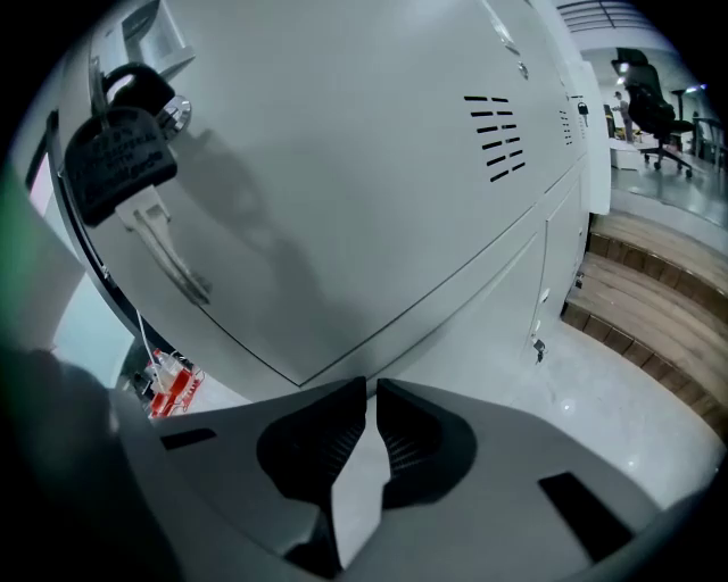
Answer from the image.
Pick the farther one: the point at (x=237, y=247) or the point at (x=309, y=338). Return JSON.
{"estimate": "point at (x=309, y=338)"}

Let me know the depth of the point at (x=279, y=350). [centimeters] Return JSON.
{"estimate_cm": 10.3}

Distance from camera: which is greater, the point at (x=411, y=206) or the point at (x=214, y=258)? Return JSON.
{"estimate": "point at (x=411, y=206)"}

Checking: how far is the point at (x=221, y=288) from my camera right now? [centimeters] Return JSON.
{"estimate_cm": 8.1}

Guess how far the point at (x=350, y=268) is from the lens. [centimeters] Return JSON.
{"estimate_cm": 10.1}

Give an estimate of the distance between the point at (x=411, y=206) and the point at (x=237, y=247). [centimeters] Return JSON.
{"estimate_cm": 10.3}

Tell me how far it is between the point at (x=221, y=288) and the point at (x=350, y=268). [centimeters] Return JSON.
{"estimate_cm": 7.7}

